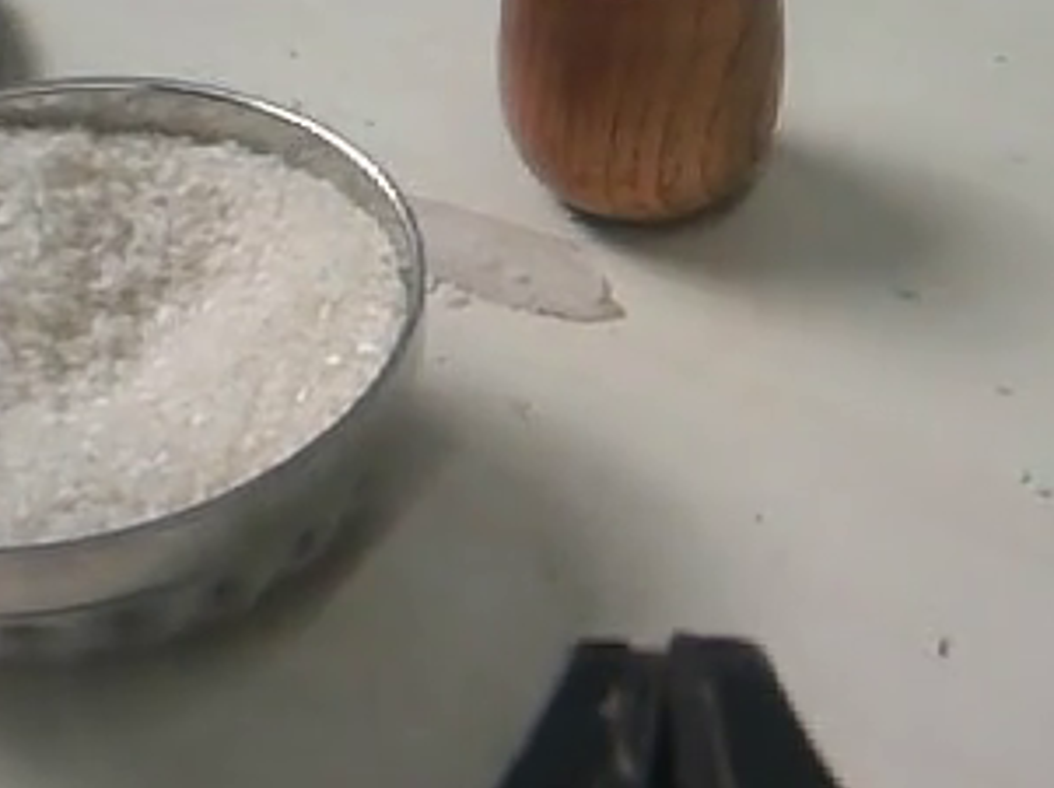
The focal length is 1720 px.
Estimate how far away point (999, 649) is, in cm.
36.4
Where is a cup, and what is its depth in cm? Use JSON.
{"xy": [639, 78], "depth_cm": 41.5}
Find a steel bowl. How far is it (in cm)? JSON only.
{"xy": [148, 583], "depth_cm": 30.2}
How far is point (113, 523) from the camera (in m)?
0.301
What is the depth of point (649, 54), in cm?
41.1
